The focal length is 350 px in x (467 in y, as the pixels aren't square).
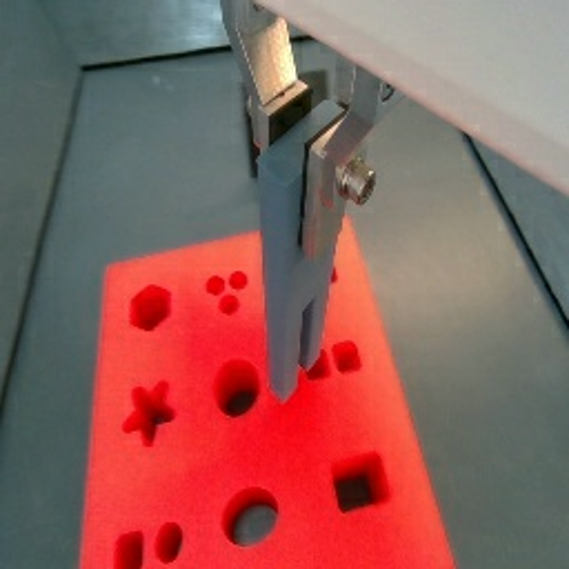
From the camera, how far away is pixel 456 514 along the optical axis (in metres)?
0.268

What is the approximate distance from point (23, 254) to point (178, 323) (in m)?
0.212

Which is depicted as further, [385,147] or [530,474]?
[385,147]

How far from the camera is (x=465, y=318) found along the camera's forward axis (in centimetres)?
34.1

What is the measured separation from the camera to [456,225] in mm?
393

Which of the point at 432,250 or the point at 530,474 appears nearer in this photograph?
the point at 530,474

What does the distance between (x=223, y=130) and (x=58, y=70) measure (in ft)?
0.813

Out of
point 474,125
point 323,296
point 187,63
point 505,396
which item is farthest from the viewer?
point 187,63

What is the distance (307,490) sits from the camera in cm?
23.2

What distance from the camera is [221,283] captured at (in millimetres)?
311

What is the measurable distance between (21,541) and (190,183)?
308 millimetres

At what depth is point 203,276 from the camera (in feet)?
1.012

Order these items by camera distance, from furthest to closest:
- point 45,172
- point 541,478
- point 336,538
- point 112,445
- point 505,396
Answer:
point 45,172 → point 505,396 → point 541,478 → point 112,445 → point 336,538

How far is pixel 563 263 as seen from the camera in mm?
346

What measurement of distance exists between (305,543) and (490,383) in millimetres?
206

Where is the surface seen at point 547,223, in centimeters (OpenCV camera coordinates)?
(28.5, -5.0, 36.3)

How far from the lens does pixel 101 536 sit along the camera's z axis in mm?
222

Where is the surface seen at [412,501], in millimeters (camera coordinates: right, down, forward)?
(89, 106, 228)

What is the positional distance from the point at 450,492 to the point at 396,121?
1.173 ft

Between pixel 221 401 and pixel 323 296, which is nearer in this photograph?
pixel 323 296

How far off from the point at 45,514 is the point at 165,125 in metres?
0.370

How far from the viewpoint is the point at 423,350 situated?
32.8 centimetres

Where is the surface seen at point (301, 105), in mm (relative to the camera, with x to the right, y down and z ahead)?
(9, -50, 128)
